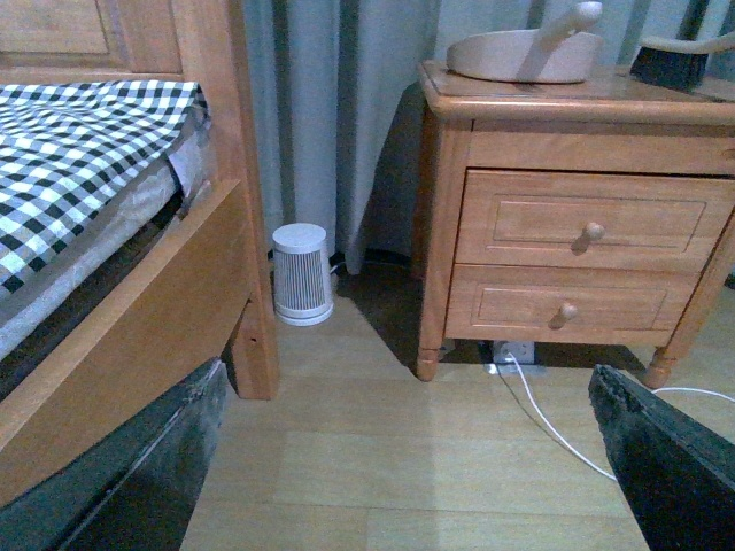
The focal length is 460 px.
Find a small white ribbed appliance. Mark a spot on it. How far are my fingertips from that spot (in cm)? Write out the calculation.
Where the fingertips would meet: pixel (407, 377), depth: about 10.2 cm
Small white ribbed appliance: pixel (304, 303), depth: about 94.1 cm
Ahead = object depth - fingertip depth = 94.1 - 10.2 = 83.9 cm
Right of the fingertips: about -13.6 cm
Down from the fingertips: about 2.4 cm
Total distance = sqrt(ahead^2 + right^2 + down^2) = sqrt(83.9^2 + (-13.6)^2 + 2.4^2) = 85.0 cm
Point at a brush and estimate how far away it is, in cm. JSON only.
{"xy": [685, 68], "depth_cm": 62.5}
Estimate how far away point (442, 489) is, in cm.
66.1
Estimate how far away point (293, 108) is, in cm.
87.7
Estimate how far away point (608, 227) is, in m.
0.640
